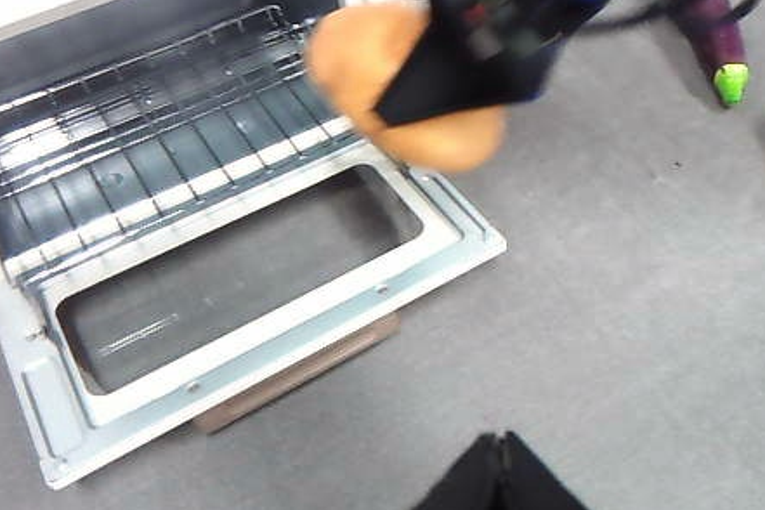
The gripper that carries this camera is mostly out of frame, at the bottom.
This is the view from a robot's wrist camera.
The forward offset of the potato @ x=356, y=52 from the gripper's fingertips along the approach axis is 29 cm.
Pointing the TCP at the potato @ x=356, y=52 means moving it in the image up.
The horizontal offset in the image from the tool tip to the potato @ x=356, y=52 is 7 cm left.
